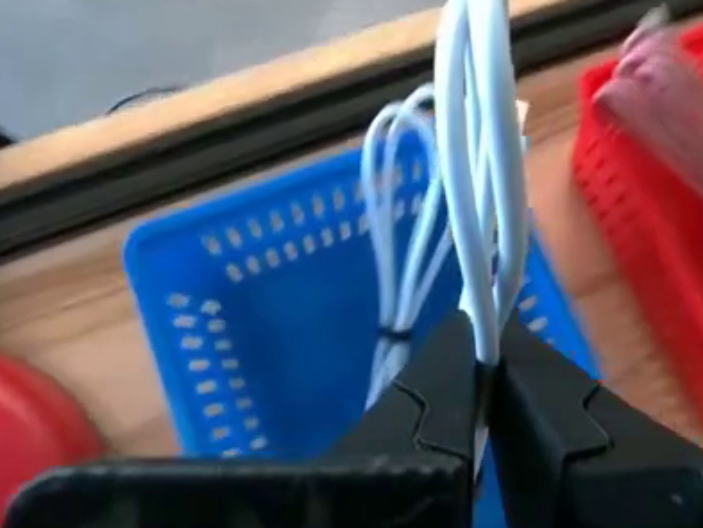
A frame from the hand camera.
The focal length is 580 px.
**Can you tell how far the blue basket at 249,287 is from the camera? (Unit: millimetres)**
about 209 mm

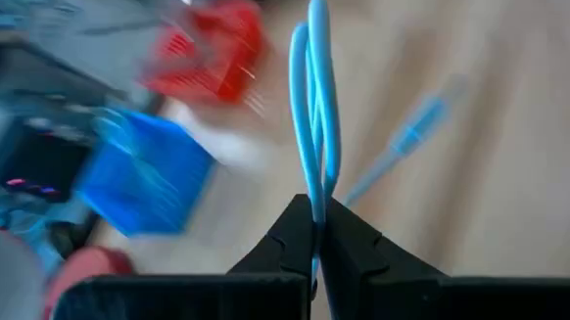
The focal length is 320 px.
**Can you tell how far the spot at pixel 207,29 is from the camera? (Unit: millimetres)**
about 389 mm

